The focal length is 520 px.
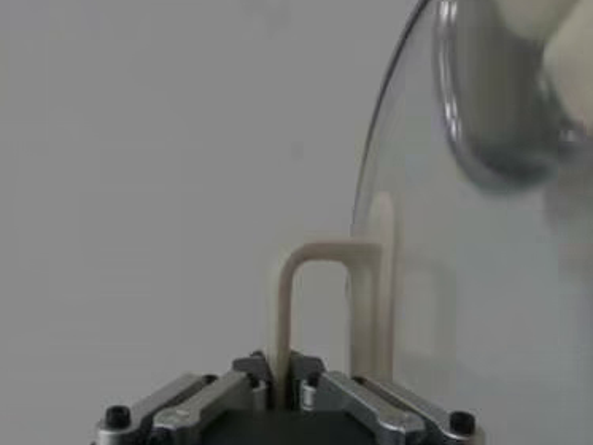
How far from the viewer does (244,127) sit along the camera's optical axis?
1.869ft

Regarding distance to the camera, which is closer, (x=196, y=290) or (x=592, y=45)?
(x=592, y=45)

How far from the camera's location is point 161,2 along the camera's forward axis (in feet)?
1.850

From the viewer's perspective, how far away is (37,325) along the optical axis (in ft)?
1.769

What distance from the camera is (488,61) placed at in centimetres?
36.0

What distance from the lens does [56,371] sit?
0.536 m

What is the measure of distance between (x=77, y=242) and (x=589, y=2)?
0.489 metres

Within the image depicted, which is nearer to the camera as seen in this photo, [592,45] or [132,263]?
[592,45]

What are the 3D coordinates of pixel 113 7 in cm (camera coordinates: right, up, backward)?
(-20.0, 23.5, -55.9)

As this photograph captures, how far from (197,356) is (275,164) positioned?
0.220m

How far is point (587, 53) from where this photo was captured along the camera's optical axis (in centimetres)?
26.7

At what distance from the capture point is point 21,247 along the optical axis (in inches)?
21.40

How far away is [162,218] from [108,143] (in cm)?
10.1

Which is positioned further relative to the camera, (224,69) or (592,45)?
(224,69)

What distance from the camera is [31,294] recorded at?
541mm

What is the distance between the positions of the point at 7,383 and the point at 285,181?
1.210 ft

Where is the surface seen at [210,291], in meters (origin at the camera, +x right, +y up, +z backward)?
(-0.092, -0.073, -0.549)

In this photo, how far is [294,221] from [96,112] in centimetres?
24.7

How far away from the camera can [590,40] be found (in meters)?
0.267

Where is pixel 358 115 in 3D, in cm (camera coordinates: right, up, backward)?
(6.6, 11.5, -57.3)

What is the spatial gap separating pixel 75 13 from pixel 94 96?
0.304 ft
